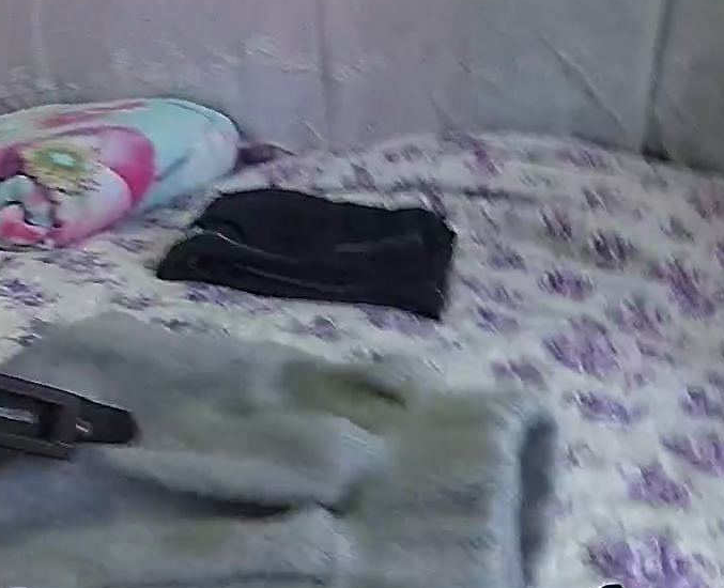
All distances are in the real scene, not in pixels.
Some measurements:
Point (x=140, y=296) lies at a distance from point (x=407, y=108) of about 51.6cm.
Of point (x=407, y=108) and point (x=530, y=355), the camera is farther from point (x=407, y=108).
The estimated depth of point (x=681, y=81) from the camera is 79.8cm.
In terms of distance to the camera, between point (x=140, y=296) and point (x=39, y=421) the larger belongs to point (x=140, y=296).
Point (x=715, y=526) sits 31.7cm from the camera.
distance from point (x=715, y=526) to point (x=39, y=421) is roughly 34.1cm
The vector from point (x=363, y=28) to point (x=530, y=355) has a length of 59.0cm.
